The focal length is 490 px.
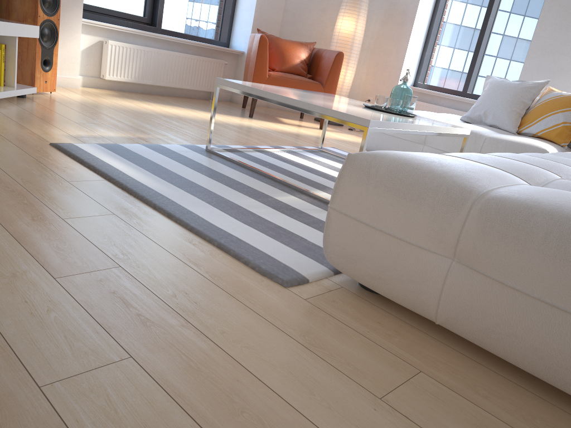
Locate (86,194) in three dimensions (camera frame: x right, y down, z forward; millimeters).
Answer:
(-750, -75, 1866)

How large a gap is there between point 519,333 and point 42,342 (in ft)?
3.43

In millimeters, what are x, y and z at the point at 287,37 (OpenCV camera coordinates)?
(24, -2133, 5958)

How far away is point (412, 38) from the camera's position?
18.4 ft

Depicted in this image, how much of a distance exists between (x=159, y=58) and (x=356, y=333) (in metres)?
4.40

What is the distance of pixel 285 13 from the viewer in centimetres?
588

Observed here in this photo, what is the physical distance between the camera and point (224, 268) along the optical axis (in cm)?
149

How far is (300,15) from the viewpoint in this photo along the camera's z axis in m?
5.89

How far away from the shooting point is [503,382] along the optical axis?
46.9 inches

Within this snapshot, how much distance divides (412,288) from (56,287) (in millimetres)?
907

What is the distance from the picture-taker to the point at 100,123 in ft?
10.4

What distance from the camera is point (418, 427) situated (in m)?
0.97

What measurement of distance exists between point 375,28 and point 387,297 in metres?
5.11

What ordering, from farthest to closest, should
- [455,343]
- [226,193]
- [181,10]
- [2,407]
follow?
1. [181,10]
2. [226,193]
3. [455,343]
4. [2,407]

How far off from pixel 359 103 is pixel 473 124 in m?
1.18

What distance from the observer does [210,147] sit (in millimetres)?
3085

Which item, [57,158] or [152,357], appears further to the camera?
[57,158]

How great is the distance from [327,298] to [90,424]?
0.77 metres

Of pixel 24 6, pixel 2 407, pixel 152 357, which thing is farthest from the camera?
pixel 24 6

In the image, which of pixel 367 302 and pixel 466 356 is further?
pixel 367 302

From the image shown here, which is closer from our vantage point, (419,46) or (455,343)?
(455,343)

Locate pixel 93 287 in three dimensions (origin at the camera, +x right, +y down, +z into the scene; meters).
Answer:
(-0.48, 0.18, 1.23)

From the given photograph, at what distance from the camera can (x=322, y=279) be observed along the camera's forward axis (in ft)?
5.09
